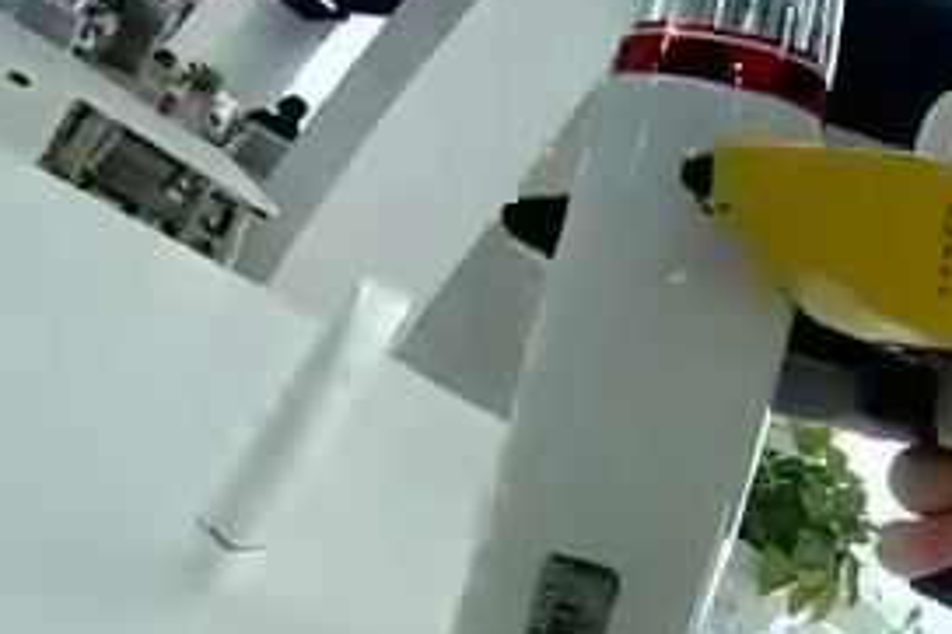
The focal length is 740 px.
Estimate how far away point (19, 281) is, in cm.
49.9
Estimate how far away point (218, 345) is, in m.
0.724
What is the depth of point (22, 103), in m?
1.624
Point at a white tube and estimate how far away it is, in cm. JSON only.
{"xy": [323, 390], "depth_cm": 34.8}
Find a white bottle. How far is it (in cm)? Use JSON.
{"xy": [649, 373], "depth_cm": 9.9}
